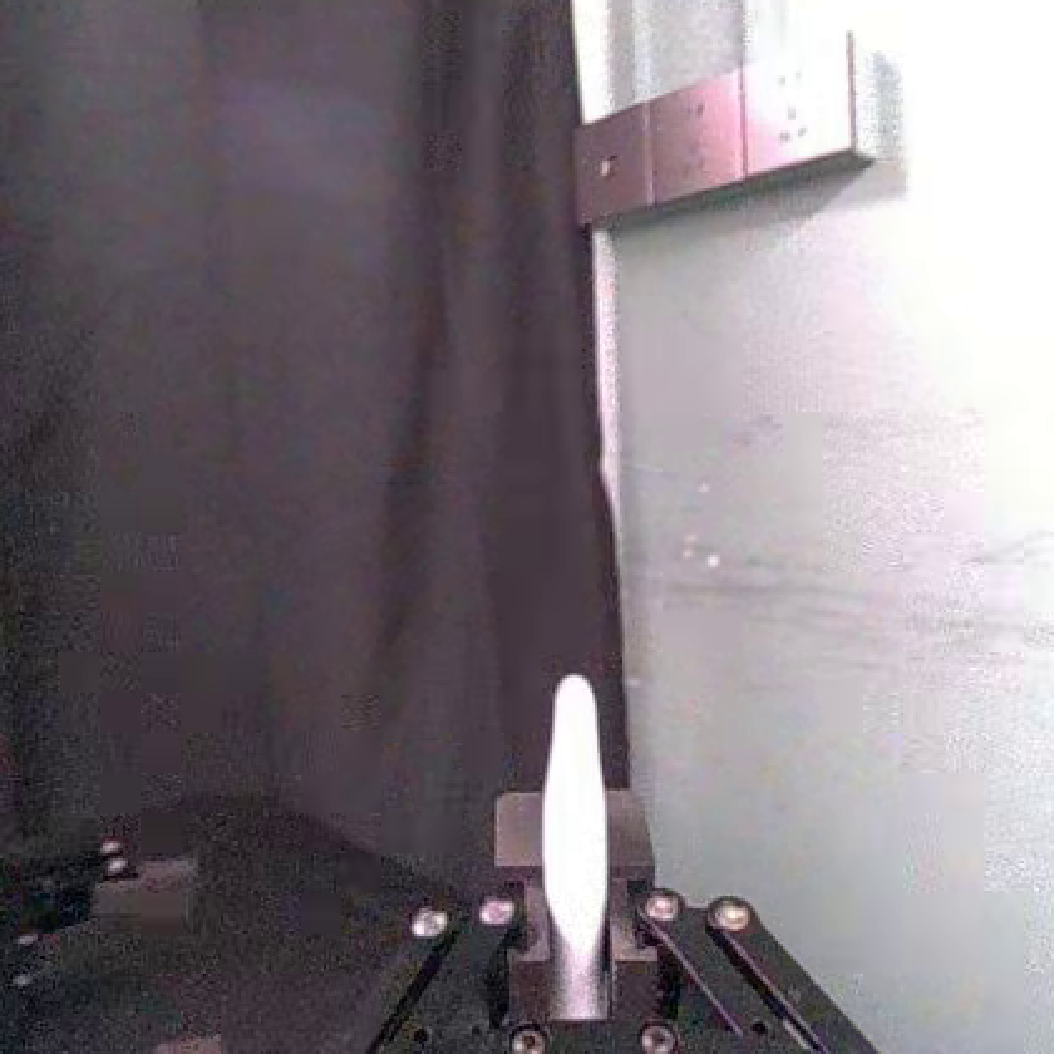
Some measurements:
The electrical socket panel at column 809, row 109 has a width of 8.5 centimeters.
